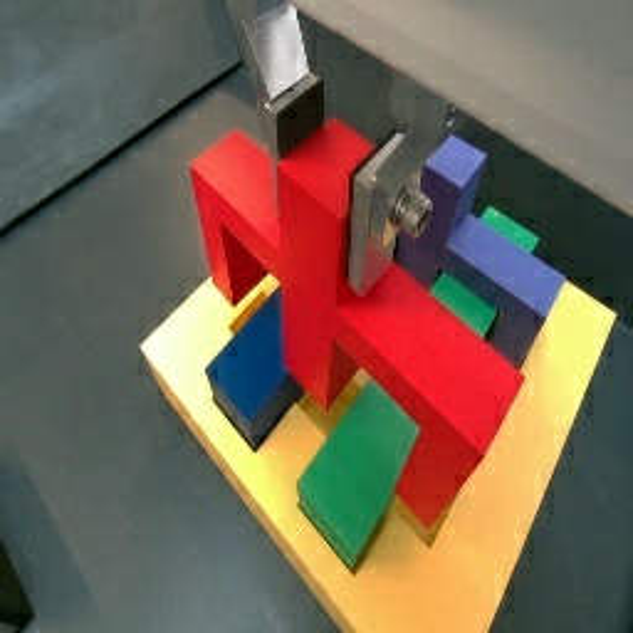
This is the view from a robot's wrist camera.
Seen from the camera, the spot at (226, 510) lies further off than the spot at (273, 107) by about 14 cm.
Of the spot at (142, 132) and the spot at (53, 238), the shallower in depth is the spot at (53, 238).
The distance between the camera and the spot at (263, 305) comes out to 24 cm.
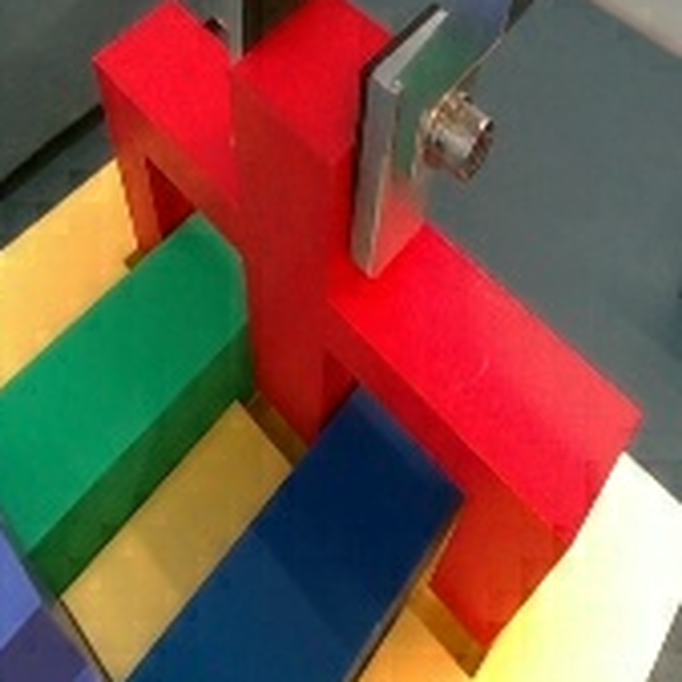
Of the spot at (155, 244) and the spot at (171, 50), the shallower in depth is the spot at (171, 50).
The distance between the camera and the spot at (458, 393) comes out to 14 cm.
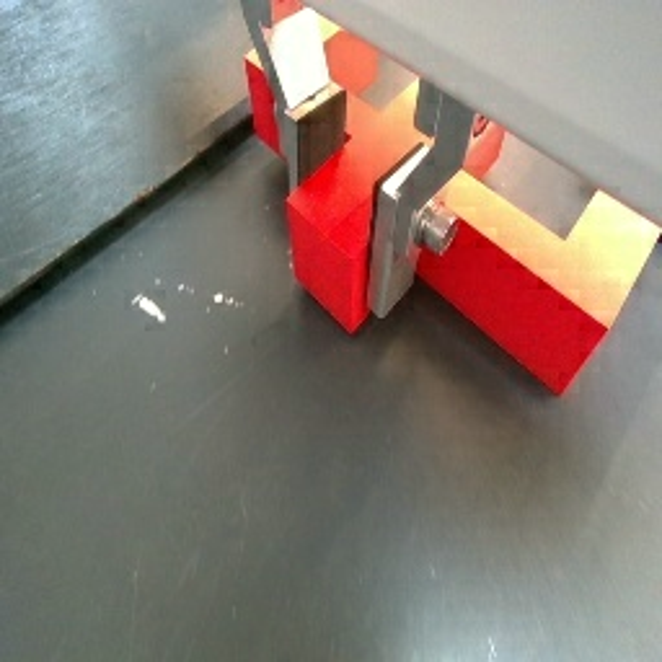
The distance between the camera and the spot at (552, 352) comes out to 13 cm.
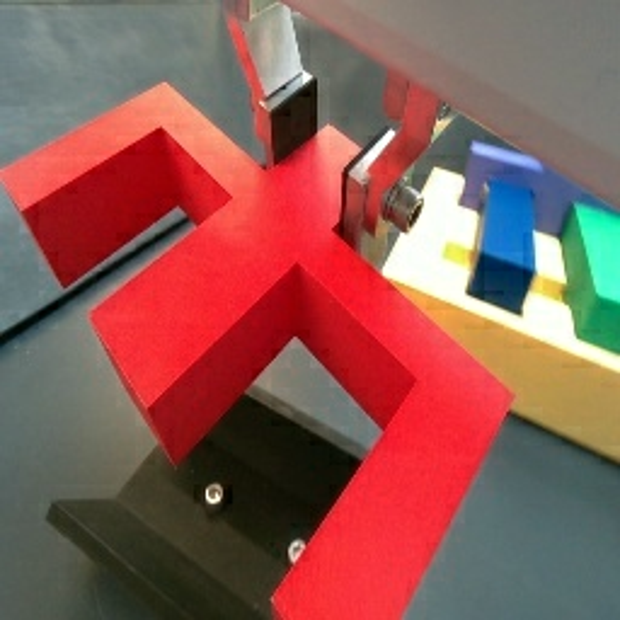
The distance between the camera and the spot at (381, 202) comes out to 11 cm.
